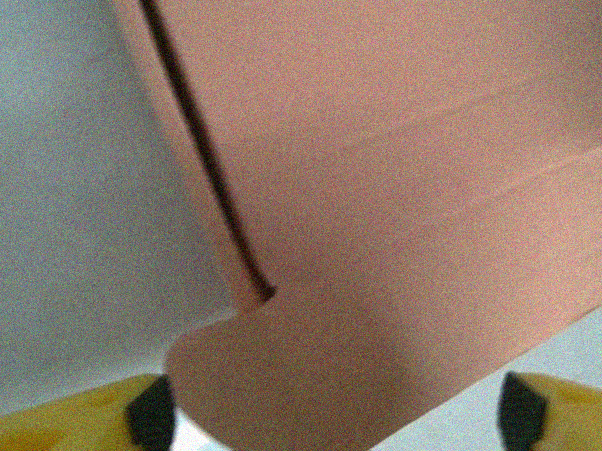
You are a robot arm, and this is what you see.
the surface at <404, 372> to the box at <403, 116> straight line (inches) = 2.4
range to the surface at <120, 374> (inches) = 5.4
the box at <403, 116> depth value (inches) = 4.5
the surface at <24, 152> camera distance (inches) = 5.1
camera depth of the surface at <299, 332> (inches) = 4.0
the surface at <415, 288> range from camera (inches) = 4.3
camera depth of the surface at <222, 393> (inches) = 3.7
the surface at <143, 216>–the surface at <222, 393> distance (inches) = 2.5
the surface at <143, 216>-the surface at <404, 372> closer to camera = surface at <404, 372>
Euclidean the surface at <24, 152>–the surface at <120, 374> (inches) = 2.6
